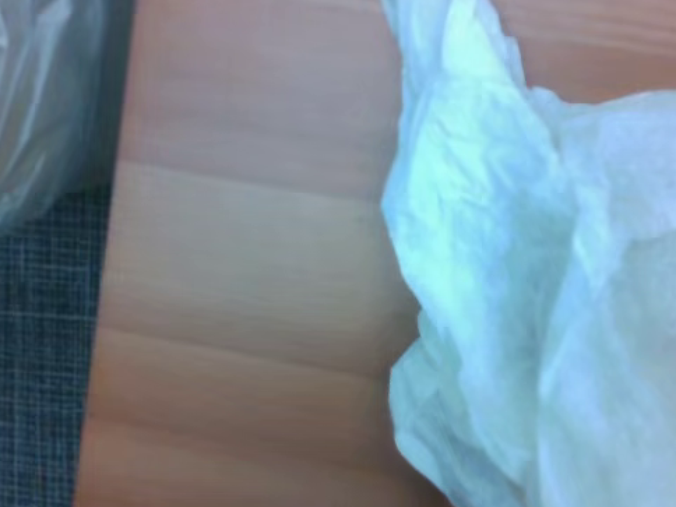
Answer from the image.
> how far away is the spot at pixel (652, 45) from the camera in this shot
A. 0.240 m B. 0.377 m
A. 0.240 m
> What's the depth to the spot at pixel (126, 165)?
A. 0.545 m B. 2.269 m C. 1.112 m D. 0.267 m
D. 0.267 m
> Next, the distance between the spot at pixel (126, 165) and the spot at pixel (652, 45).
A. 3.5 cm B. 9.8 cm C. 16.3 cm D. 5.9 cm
C. 16.3 cm
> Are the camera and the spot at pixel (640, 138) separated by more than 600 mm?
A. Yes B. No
B. No
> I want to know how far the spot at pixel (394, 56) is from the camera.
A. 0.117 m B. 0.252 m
B. 0.252 m
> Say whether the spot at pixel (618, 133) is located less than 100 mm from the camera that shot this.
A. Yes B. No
B. No
